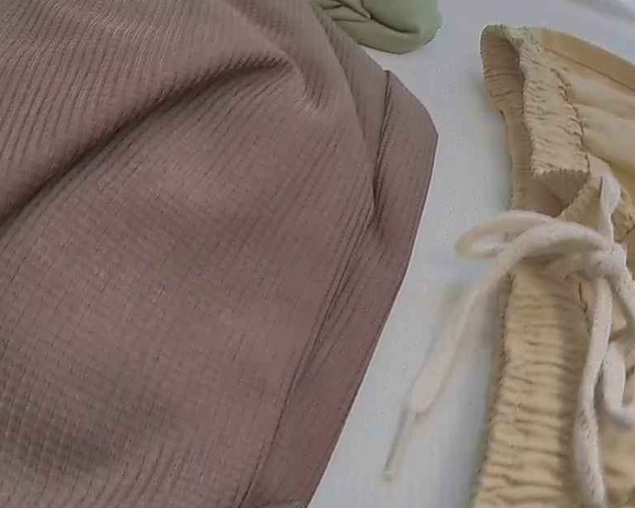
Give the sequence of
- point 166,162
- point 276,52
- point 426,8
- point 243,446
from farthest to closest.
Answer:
1. point 426,8
2. point 276,52
3. point 166,162
4. point 243,446

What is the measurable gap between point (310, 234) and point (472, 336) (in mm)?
61

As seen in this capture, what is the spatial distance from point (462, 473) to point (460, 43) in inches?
9.98

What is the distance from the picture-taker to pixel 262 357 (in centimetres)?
10.5

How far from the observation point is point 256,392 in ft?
0.332

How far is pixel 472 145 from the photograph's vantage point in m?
0.189

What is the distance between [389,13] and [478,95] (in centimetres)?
6.8

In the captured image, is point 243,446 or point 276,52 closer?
point 243,446

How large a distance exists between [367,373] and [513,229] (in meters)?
0.066

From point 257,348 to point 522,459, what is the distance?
0.244 ft

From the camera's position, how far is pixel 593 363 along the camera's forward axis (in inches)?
3.87

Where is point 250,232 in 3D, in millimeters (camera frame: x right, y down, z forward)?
(-18, -6, 117)

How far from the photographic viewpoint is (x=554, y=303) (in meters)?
0.120

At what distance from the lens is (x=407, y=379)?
12.1 centimetres

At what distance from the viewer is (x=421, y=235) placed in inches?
6.05

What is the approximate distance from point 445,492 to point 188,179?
0.349 ft

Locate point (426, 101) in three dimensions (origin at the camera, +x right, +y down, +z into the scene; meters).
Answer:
(0.050, -0.078, 0.206)

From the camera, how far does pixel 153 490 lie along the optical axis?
0.266 feet

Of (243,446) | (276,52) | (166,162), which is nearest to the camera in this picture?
(243,446)

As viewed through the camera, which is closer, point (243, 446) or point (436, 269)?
point (243, 446)

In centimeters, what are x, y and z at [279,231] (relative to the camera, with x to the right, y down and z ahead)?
(-1.0, -0.6, 12.0)

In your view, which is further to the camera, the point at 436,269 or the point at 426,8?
the point at 426,8

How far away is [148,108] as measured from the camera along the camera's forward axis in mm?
116
